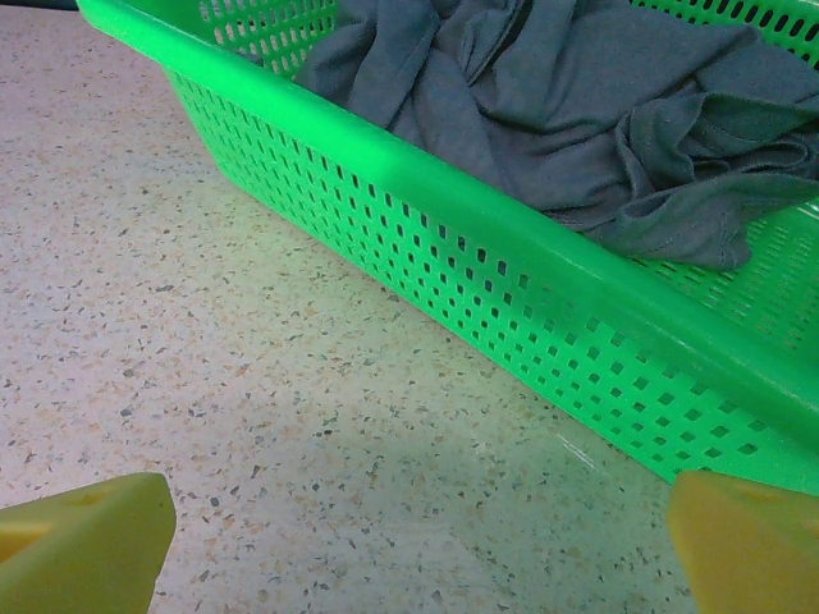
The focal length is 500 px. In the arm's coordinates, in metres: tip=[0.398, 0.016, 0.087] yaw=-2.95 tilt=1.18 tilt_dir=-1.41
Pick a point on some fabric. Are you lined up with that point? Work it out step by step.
Fabric: pixel (655, 131)
Going straight down, the gripper lands at: (400, 592)
Offset right in the picture ≈ 0.108 m
Offset up in the picture ≈ 0.169 m
Picture right, in the arm's axes = (cos(yaw), sin(yaw)) = (cos(-2.95), sin(-2.95)) = (-0.982, -0.190)
Picture up, in the arm's axes = (-sin(yaw), cos(yaw)) = (0.190, -0.982)
Move = offset right * picture right + offset up * picture up = 0.108 * (-0.982, -0.190) + 0.169 * (0.190, -0.982) = (-0.074, -0.186) m
Target = tip + move = (0.398, 0.016) + (-0.074, -0.186) = (0.324, -0.170) m
Length of the move = sqrt((-0.074)^2 + (-0.186)^2) = 0.200 m
Lined up (within 0.02 m)? 0.200 >= 0.02, so no
